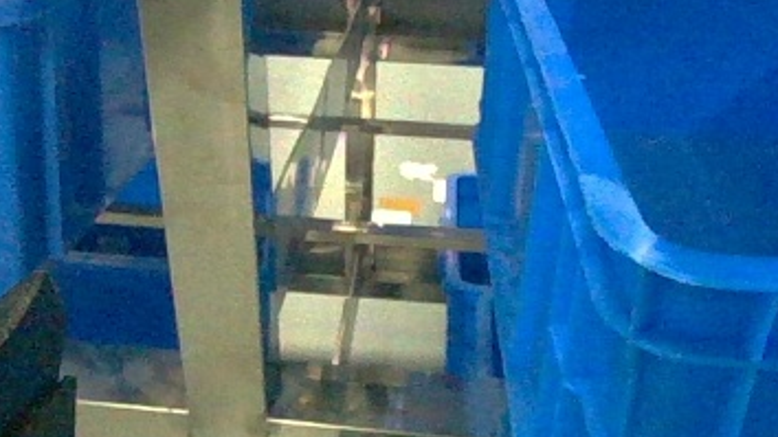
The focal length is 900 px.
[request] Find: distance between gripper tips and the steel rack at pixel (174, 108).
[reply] 24.6 cm
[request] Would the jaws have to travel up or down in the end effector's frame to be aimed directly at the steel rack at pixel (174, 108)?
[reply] down
